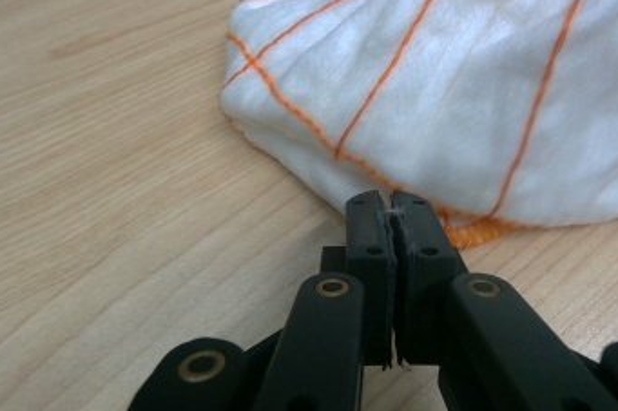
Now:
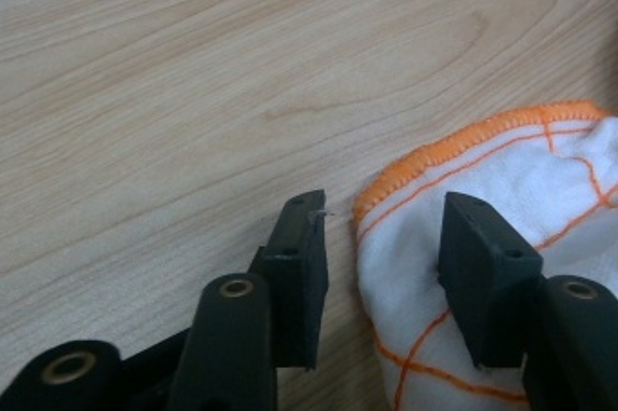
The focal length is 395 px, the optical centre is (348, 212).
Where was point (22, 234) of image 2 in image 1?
[149, 11]
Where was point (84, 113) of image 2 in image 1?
out of view
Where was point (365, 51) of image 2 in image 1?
out of view
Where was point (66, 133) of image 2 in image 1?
out of view
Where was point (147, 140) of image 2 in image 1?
out of view
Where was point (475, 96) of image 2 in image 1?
out of view
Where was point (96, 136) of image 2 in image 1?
out of view
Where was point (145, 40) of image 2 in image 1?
out of view
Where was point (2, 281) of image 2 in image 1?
[141, 33]
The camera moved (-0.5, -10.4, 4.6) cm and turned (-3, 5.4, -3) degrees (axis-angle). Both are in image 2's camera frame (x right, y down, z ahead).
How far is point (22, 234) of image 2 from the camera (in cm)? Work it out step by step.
In image 1: (149, 11)
Lens distortion: small
With the camera's turn undone = (149, 11) rotated by (3, -5.4, 3) degrees = (105, -40)
Disparity in y = -40 - 234 = -274 px
Pixels from centre = -40 - 212 = -252 px
Depth = (focal length · move down - pixels from centre · move ahead) / disparity = (395 · (-10.4) - (-252) · 4.6) / (-274) = (-4108 - (-1159.2)) / (-274) = -2948.8 / (-274) = 10.8 cm
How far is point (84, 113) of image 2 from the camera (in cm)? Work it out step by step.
In image 1: out of view, so can't triangulate
Depth ≈ 12.4 cm
